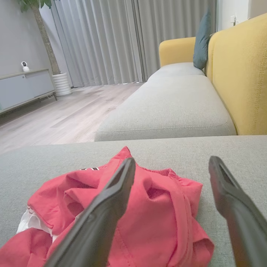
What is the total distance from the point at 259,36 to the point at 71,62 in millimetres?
4177

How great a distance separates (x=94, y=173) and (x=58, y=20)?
14.609ft

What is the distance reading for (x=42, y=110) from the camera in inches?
112.59

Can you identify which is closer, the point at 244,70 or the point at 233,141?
the point at 233,141

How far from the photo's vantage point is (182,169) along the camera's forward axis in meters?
0.34

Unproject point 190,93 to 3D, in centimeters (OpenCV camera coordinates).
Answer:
(30.3, -21.6, 95.7)

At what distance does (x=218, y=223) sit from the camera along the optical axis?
0.722ft

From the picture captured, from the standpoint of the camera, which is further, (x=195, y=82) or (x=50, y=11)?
(x=50, y=11)

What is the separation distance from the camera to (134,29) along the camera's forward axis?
11.703 ft

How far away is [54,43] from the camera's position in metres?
3.81

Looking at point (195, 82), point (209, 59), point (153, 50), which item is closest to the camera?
point (195, 82)

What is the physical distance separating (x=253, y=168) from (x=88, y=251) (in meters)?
0.33

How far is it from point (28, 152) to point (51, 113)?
2118 millimetres

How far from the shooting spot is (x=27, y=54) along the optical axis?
327.5 centimetres

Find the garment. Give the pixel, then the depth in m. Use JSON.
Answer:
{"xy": [140, 207], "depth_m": 0.144}

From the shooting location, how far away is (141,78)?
12.717 feet

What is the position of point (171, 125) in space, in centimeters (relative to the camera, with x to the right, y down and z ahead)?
(14.0, -2.9, 66.9)

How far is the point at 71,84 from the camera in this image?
4.36m
